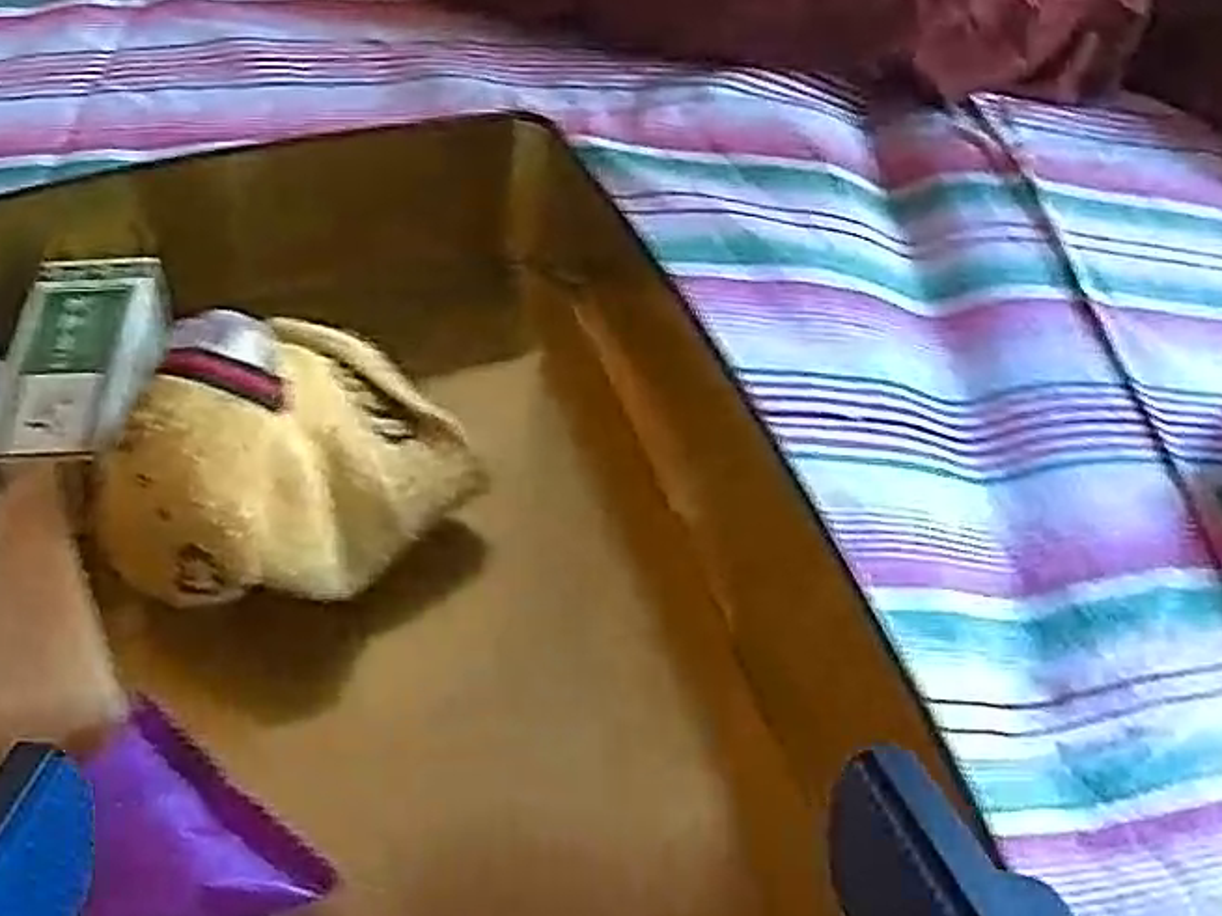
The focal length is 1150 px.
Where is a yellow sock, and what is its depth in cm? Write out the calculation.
Position in the image: (295, 484)
Edges: (135, 399), (403, 557)
Span in the image = √((403 - 135)² + (557 - 399)²) = 311 px
Actual span ≈ 6.4 cm
Depth = focal length × actual span / span in the image = 1150 × 6.4 / 311 = 23.7 cm
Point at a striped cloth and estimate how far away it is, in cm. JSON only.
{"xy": [952, 333], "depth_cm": 33.3}
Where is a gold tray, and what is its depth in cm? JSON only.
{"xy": [670, 333], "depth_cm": 25.8}
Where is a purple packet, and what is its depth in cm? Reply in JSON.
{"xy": [185, 894], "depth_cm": 17.6}
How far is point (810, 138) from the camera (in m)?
0.395
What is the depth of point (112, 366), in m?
0.263
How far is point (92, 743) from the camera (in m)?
0.197
